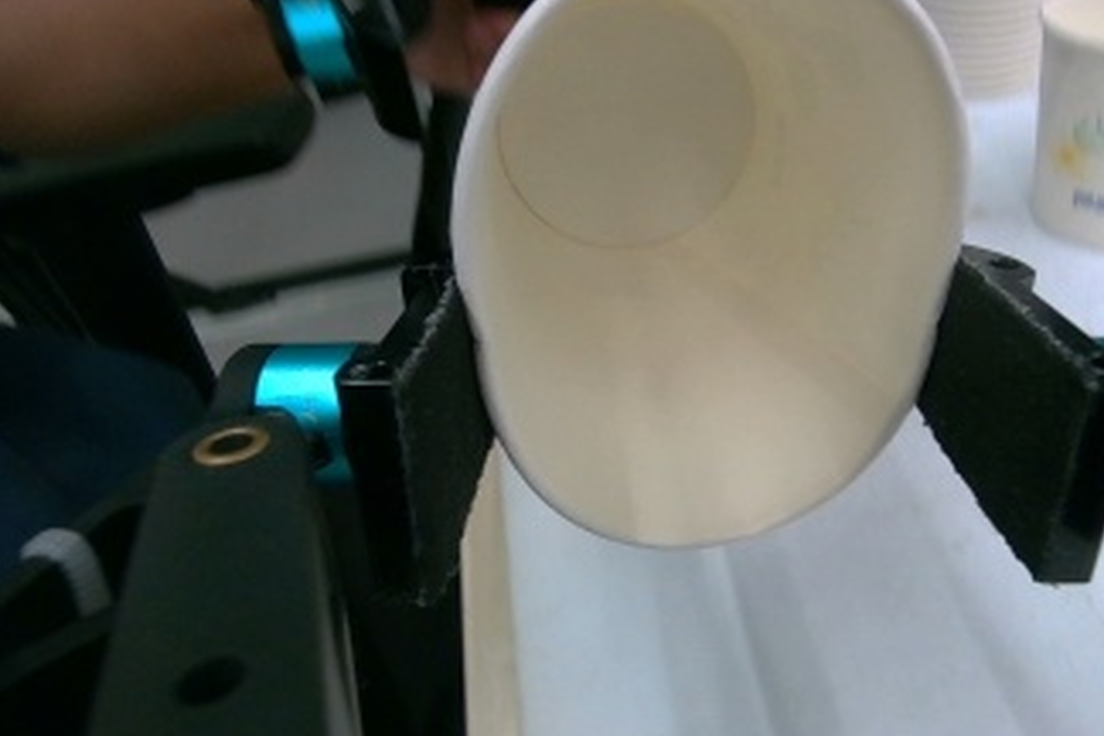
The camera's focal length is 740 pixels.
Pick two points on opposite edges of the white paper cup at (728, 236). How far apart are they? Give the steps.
Actual span ≈ 6.5 cm
Endpoints: (454, 236), (959, 236)
Span in pixels = 959 − 454 = 505 px
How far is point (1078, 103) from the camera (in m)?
0.25
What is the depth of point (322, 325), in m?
1.35
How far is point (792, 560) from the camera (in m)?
0.20
